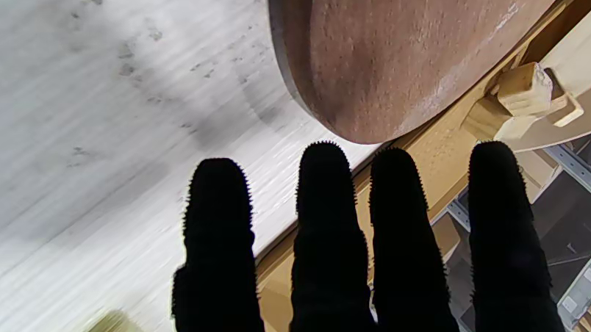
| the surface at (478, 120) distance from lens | 11 inches |
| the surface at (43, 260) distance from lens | 5 inches |
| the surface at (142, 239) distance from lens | 6 inches |
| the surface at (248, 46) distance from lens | 5 inches |
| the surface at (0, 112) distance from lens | 3 inches |
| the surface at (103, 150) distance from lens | 4 inches |
